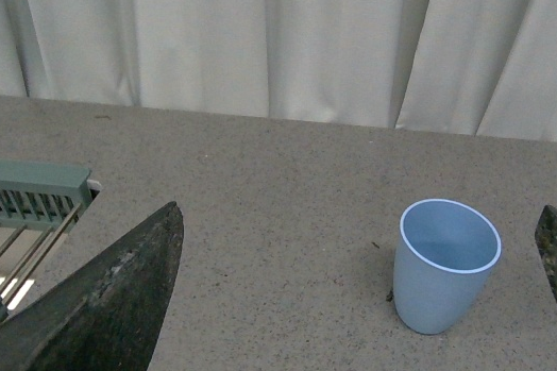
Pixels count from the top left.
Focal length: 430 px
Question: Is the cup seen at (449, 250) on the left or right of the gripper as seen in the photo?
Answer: Going by the photo, right.

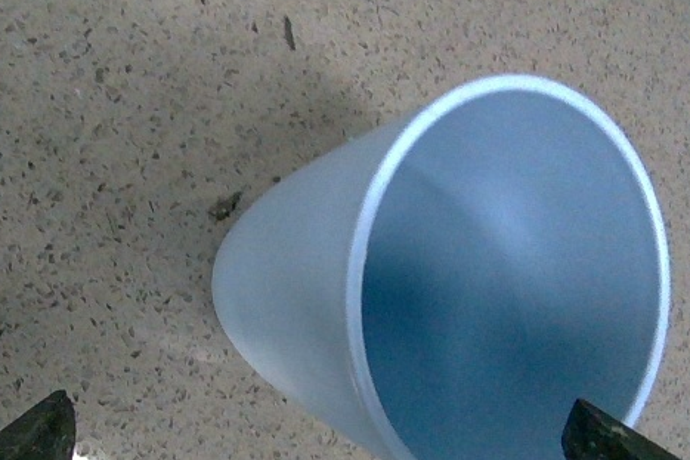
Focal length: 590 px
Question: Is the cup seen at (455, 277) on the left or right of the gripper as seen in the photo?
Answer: Going by the photo, right.

